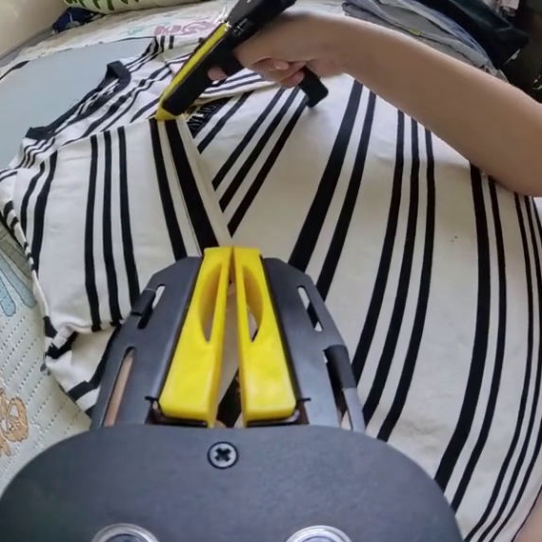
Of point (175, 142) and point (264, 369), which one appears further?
point (175, 142)

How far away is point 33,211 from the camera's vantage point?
0.212m

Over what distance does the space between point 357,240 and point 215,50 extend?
19.9 cm

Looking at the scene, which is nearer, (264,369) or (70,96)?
(264,369)

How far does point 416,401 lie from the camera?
0.149 m

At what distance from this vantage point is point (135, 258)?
0.195m

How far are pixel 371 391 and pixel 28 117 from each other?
66.0 cm

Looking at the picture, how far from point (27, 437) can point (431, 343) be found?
31.5cm

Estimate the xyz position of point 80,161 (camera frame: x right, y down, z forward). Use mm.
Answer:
(-224, -128, 246)

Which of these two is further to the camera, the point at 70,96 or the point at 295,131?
the point at 70,96

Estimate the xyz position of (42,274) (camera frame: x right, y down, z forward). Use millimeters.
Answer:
(-208, 9, 187)

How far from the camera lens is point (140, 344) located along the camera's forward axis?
74 millimetres

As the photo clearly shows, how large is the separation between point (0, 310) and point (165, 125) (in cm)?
27.1

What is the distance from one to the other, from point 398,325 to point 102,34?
47.69 inches

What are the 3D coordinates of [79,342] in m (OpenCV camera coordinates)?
(-0.147, 0.060, 0.171)

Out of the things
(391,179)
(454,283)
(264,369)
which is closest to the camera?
(264,369)

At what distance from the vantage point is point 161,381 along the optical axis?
0.066 metres

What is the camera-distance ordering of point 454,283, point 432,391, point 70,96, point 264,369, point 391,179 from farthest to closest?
point 70,96 → point 391,179 → point 454,283 → point 432,391 → point 264,369

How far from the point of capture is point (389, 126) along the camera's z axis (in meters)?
0.269

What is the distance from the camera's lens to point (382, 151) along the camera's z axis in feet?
0.813

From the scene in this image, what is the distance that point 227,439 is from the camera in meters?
0.051

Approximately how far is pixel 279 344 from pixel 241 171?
7.50 inches

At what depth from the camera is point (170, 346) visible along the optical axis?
0.246 feet
